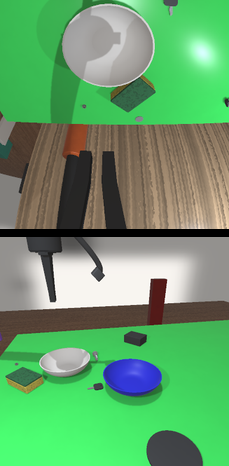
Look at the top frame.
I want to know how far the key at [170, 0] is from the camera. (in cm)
approx. 19.7 cm
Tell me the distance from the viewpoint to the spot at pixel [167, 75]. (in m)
approx. 0.323 m
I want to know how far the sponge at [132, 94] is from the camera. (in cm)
approx. 32.5 cm
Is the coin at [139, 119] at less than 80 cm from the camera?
yes
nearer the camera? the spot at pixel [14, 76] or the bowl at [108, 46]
the bowl at [108, 46]
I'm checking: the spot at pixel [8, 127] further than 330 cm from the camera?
no
